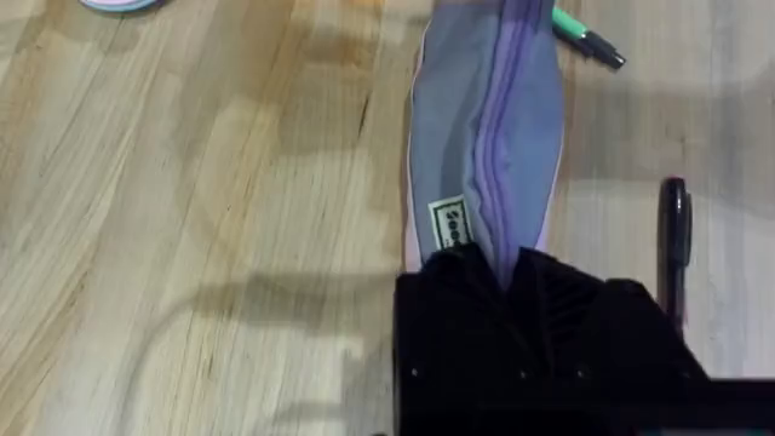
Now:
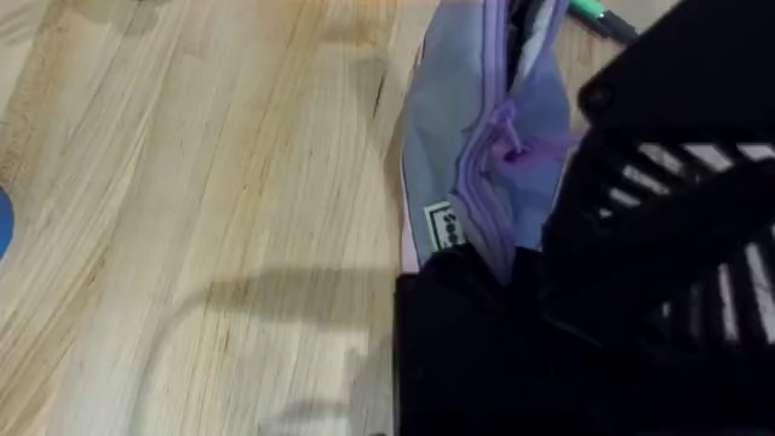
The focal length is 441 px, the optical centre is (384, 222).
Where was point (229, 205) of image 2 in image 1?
[212, 227]
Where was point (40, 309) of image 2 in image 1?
[16, 336]
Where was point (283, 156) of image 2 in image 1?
[268, 177]
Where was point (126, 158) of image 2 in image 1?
[107, 179]
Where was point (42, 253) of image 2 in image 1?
[19, 278]
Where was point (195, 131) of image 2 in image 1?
[178, 151]
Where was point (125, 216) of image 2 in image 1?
[105, 239]
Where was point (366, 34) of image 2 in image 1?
[350, 53]
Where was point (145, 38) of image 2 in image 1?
[127, 57]
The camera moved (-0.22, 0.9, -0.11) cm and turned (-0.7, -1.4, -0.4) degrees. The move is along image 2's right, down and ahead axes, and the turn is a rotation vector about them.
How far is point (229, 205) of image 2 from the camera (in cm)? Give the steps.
Match in image 1: (212, 227)
Lens distortion: small
Corrected for the turn = (212, 227) rotated by (0.7, 1.4, 0.4) degrees = (224, 220)
Disparity in y = 220 - 205 = 15 px
Pixels from centre = 220 - 222 = -2 px
Depth = (focal length * move down - pixels from centre * move ahead) / disparity = (441 * 0.9 - (-2) * (-0.11)) / 15 = (396.9 - 0.22) / 15 = 396.68 / 15 = 26.4 cm
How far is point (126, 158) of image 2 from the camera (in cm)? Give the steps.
Match in image 1: (107, 179)
Lens distortion: small
Corrected for the turn = (107, 179) rotated by (0.7, 1.4, 0.4) degrees = (122, 172)
Disparity in y = 172 - 158 = 14 px
Pixels from centre = 172 - 222 = -50 px
Depth = (focal length * move down - pixels from centre * move ahead) / disparity = (441 * 0.9 - (-50) * (-0.11)) / 14 = (396.9 - 5.5) / 14 = 391.4 / 14 = 28.0 cm
